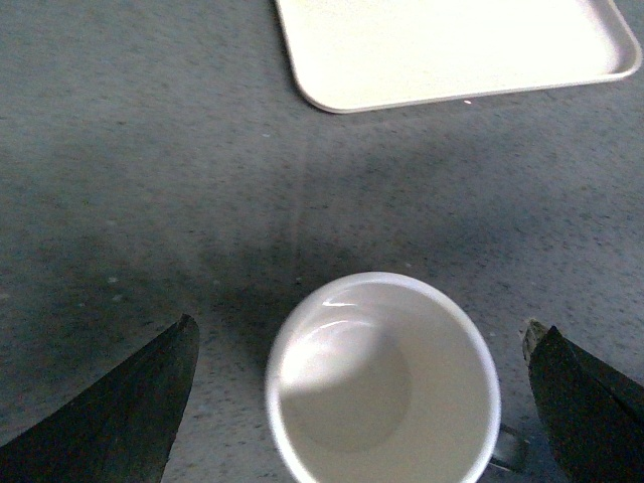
**Looking down the gripper's axis, how far ahead of the tips is the mug? (Unit: m) Leave out the unit.**
0.076

**How far left or right should I steer the arm to line up with the mug? (Unit: m) Leave out the unit. Use signs: + is right.**
0.026

